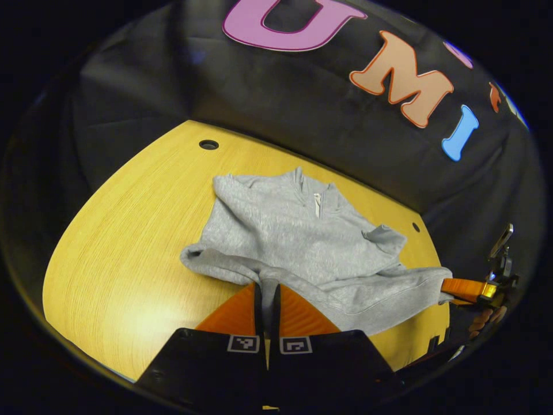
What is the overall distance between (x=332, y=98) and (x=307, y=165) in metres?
0.245

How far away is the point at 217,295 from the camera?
211 millimetres

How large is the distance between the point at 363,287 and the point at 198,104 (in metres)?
0.617

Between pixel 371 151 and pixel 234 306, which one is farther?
pixel 371 151

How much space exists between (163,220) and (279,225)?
18.6 cm

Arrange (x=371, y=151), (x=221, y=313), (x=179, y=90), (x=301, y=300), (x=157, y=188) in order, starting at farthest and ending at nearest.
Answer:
(x=371, y=151) > (x=179, y=90) > (x=157, y=188) > (x=301, y=300) > (x=221, y=313)

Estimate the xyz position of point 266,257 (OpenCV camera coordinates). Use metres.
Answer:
(-0.013, 0.079, 0.244)

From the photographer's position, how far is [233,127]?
47.3 cm

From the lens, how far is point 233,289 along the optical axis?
22.6cm

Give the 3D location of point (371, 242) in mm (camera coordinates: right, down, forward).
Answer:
(208, 85, 356)

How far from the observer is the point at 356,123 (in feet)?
1.407

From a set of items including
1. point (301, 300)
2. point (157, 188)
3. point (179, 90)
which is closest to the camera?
point (301, 300)

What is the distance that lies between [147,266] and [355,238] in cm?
36.2

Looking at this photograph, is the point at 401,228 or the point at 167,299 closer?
the point at 167,299

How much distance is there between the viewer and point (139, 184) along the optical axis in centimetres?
28.0

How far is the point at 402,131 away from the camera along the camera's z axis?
0.401 metres

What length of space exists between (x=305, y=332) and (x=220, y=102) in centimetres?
53.2

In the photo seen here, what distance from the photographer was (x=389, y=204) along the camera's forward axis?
0.614 m

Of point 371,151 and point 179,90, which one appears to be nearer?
point 179,90

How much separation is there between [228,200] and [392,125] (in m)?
0.497

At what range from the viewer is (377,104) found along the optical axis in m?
0.369

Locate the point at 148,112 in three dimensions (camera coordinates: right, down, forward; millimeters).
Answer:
(-368, -320, 372)

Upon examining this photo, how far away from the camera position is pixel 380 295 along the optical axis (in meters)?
0.241
